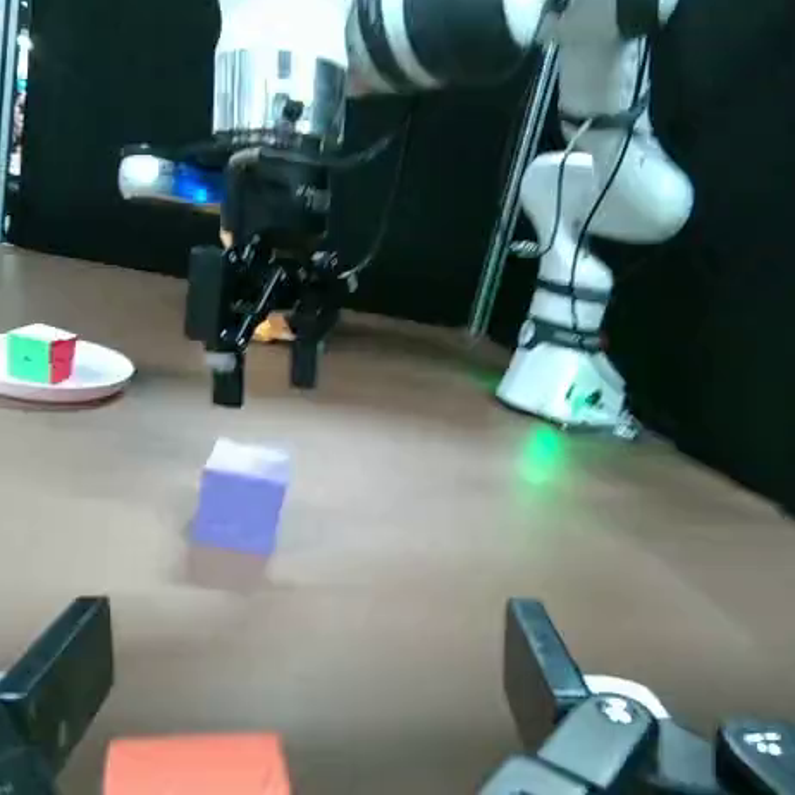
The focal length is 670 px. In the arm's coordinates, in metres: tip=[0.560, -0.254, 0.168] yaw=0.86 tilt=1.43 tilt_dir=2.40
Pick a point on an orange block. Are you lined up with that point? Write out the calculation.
Orange block: pixel (198, 770)
Where the gripper would land if lowered vertically: below the picture
Gap right in the picture ≈ -0.023 m
Gap up in the picture ≈ 0.050 m
Picture right, in the arm's axes = (cos(yaw), sin(yaw)) = (cos(0.86), sin(0.86)) = (0.652, 0.758)
Picture up, in the arm's axes = (-sin(yaw), cos(yaw)) = (-0.758, 0.652)
Move = gap right · picture right + gap up · picture up = -0.023 · (0.652, 0.758) + 0.050 · (-0.758, 0.652) = (-0.053, 0.015) m
Target = tip + move = (0.560, -0.254) + (-0.053, 0.015) = (0.507, -0.239) m
Distance to move = √((-0.053)² + 0.015²) = 0.055 m
Lined up (within 0.02 m)? 0.055 ≥ 0.02, so no
